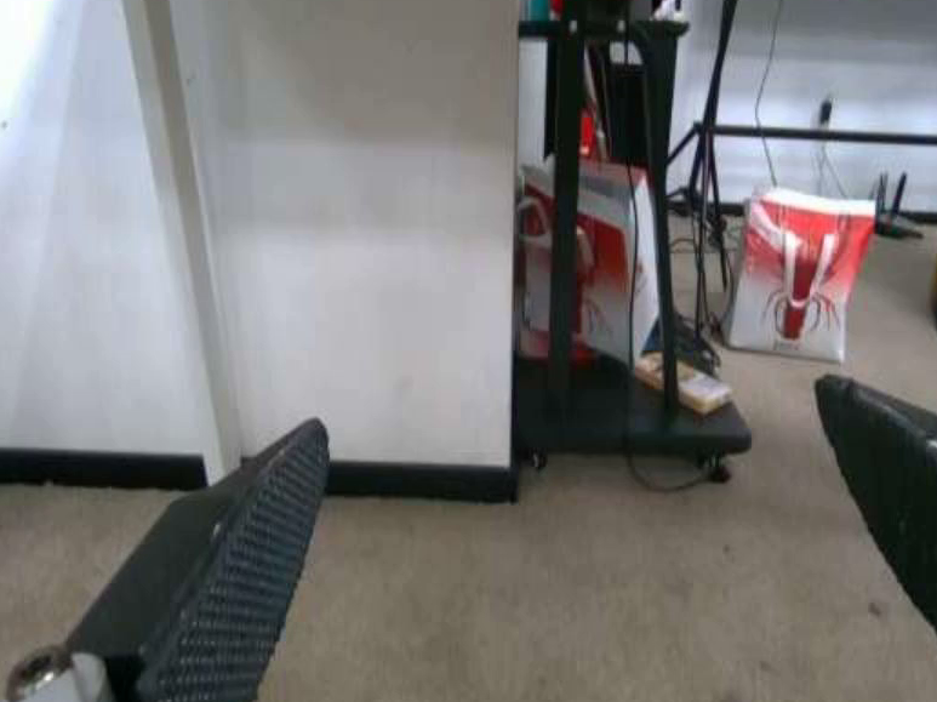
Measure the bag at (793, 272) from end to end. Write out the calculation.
Physical size ≈ 26.8 cm
Endpoints: (738, 264), (853, 281)
Size in the image = √((853 - 738)² + (281 - 264)²) = 116 px
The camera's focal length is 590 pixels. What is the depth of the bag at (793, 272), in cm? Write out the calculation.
Depth = focal length · physical size / size in the image = 590 · 26.8 / 116 = 136.3 cm
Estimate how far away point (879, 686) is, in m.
0.712
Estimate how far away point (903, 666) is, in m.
0.737
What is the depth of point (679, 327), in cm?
137.5
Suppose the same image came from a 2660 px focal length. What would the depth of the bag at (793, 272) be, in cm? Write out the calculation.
Depth = focal length · physical size / size in the image = 2660 · 26.8 / 116 = 614.6 cm
